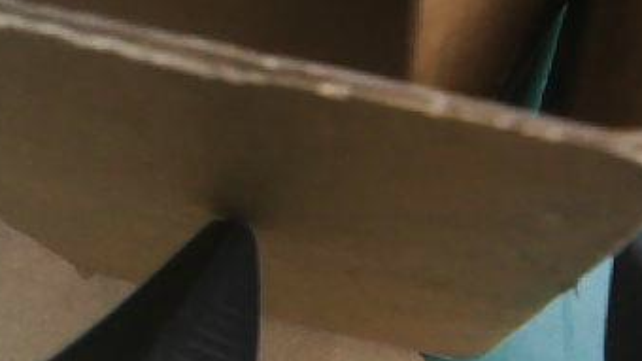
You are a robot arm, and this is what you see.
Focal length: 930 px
Question: Is it a move to the right to line the TCP up with the box located at x=129, y=46? Reply YES or NO.
Answer: NO

Question: For pointing straight at the box located at x=129, y=46, is the needed shift up or down in the camera frame?
Answer: up

